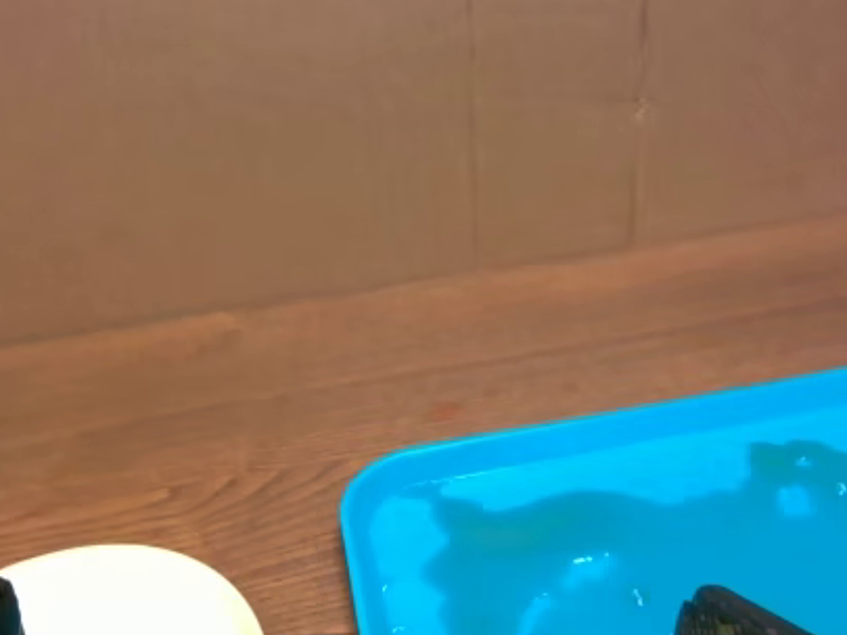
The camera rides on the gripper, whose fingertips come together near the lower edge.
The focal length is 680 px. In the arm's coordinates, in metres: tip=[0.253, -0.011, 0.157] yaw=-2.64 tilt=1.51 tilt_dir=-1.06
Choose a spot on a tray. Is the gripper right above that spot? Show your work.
Tray: pixel (812, 489)
Spot straight below the gripper: below the image
Offset right in the image ≈ 0.207 m
Offset up in the image ≈ 0.192 m
Image right, in the arm's axes = (cos(yaw), sin(yaw)) = (cos(-2.64), sin(-2.64)) = (-0.877, -0.481)
Image up, in the arm's axes = (-sin(yaw), cos(yaw)) = (0.481, -0.877)
Move = offset right * image right + offset up * image up = 0.207 * (-0.877, -0.481) + 0.192 * (0.481, -0.877) = (-0.089, -0.268) m
New position = tip + move = (0.253, -0.011) + (-0.089, -0.268) = (0.164, -0.279) m
Length of the move = sqrt((-0.089)^2 + (-0.268)^2) = 0.282 m
Lined up (within 0.02 m)? 0.282 >= 0.02, so no
